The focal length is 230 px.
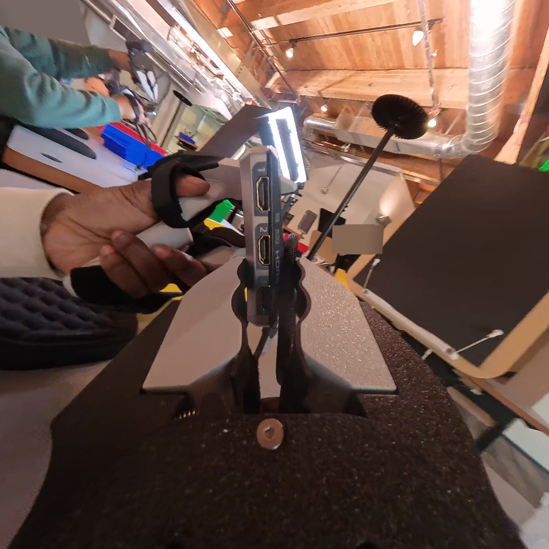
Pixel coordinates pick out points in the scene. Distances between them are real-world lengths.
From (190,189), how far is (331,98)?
5.266m

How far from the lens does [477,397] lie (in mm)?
1316

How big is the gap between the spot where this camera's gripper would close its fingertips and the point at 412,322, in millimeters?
457

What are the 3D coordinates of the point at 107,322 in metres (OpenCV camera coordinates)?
(-0.166, 0.048, 0.229)

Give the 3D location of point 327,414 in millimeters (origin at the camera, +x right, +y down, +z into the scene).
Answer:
(13, 35, 57)

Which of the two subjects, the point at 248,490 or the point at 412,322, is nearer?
the point at 248,490

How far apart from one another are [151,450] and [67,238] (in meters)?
0.165

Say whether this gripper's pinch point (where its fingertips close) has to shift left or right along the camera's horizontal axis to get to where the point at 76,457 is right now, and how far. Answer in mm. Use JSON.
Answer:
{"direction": "left", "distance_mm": 41}

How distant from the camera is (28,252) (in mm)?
149

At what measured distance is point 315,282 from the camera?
0.105 m

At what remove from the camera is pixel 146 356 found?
7.1 centimetres

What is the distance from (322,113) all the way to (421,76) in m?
2.363

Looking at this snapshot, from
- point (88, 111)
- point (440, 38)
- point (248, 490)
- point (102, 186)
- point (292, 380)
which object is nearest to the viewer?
point (248, 490)

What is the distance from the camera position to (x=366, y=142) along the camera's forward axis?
370.5 centimetres

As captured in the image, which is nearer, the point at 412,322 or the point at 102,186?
the point at 412,322

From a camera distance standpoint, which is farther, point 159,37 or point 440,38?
point 159,37

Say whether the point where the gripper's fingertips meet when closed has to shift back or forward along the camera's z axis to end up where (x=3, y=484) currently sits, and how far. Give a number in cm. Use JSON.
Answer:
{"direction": "back", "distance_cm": 2.1}

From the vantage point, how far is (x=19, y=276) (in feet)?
0.530

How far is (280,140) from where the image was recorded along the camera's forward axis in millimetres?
818

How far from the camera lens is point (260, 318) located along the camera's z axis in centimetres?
12.6

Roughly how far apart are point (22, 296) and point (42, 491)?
23.7cm

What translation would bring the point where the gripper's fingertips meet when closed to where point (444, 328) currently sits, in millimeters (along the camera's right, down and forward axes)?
(337, 114, 311)

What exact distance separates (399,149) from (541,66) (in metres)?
1.699

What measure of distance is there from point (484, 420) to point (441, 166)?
145.43 inches

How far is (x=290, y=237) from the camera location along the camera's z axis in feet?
0.422

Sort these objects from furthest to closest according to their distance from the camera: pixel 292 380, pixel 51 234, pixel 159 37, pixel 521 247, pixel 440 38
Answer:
1. pixel 159 37
2. pixel 440 38
3. pixel 521 247
4. pixel 51 234
5. pixel 292 380

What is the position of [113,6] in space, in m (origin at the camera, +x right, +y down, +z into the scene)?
(-3.017, -5.015, 4.313)
